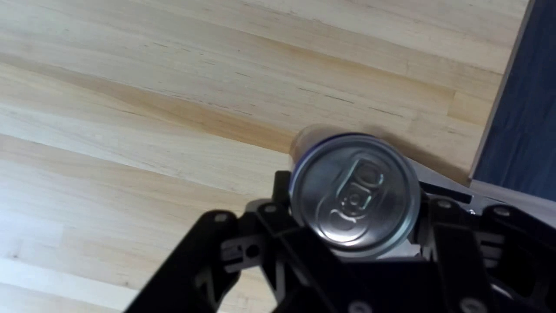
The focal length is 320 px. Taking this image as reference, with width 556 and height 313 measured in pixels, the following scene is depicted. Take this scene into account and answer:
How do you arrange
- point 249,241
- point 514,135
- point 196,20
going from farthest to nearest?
point 514,135 → point 196,20 → point 249,241

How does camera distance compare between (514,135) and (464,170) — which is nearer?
(464,170)

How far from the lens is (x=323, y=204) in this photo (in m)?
0.137

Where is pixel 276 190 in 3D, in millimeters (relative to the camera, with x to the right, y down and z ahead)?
(-2, 15, 145)

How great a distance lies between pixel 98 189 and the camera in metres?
0.419

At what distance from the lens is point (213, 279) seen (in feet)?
0.333

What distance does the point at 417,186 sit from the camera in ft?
0.445

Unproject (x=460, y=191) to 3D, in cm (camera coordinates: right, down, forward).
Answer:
(23.8, 4.4, 42.1)

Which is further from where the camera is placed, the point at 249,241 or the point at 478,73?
the point at 478,73

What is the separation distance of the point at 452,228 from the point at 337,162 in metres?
0.050

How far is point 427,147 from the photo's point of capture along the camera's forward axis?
1.375 feet

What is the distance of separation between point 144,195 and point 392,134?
0.335 m

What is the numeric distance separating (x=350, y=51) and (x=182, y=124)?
233mm

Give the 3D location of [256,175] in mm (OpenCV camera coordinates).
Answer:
(-31, 24, 418)

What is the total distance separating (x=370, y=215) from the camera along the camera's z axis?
0.136m

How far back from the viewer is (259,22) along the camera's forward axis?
397 millimetres

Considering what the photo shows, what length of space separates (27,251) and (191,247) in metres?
0.467

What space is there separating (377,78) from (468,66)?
11.7 centimetres

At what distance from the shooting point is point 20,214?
0.425 meters

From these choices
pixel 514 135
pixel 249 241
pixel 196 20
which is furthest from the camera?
pixel 514 135

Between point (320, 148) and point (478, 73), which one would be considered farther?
point (478, 73)

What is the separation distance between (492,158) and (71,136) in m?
1.305

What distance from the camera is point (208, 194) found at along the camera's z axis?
0.420 meters
